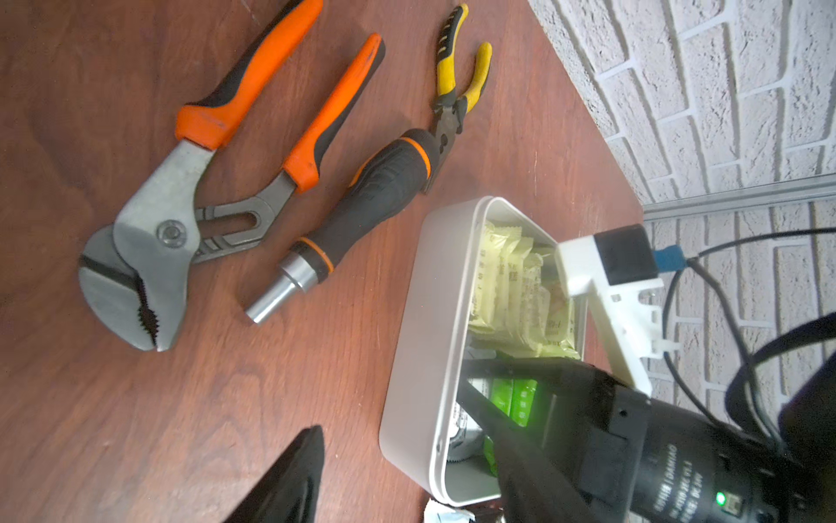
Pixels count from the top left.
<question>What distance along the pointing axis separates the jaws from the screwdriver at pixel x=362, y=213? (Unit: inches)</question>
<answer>3.9 in</answer>
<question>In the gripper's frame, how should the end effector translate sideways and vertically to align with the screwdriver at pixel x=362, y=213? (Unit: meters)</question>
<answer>left by 0.029 m; up by 0.038 m</answer>
